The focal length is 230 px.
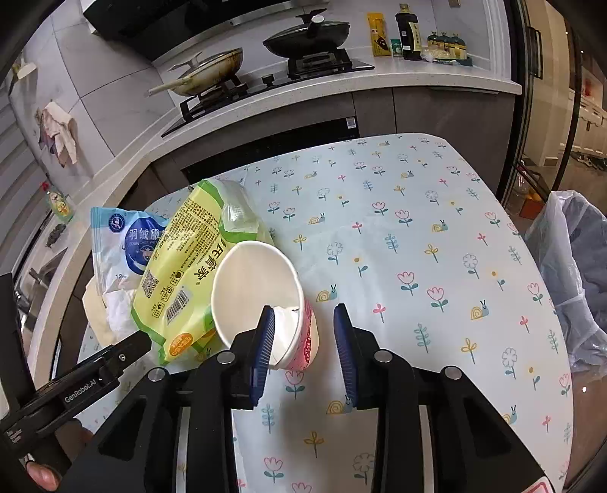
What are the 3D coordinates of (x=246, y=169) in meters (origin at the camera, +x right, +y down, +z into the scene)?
(-0.108, -0.158, 0.406)

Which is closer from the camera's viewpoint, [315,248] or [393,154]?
[315,248]

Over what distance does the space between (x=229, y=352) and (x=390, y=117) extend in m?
0.720

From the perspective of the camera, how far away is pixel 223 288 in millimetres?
139

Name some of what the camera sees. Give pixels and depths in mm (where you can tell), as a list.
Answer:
- tablecloth (417, 247): 209 mm
- pink paper cup (258, 292): 149 mm
- clear bag (573, 266)
- kitchen counter (379, 82): 481 mm

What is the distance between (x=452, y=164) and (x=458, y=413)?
12.90 inches

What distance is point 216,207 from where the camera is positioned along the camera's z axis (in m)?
0.186

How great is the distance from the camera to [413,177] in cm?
27.1

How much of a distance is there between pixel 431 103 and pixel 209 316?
2.488 feet

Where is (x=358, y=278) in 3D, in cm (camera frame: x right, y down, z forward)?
(4.8, 2.1, 20.8)

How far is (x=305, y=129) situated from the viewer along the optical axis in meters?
0.612

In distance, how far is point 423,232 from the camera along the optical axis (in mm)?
216

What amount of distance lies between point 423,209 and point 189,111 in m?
0.942

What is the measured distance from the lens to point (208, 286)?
0.179 metres

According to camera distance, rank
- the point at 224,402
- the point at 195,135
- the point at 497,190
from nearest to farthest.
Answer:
the point at 224,402 < the point at 195,135 < the point at 497,190

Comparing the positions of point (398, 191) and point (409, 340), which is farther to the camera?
point (398, 191)

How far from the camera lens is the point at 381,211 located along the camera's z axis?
25.0cm

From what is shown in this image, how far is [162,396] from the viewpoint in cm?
5.3
